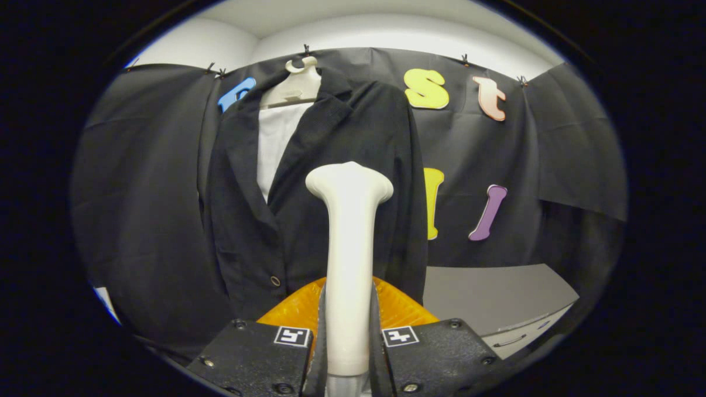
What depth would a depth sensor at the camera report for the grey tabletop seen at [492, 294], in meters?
0.279 metres
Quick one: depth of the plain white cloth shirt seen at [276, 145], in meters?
0.297 metres
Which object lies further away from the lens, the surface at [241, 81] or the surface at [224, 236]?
the surface at [241, 81]
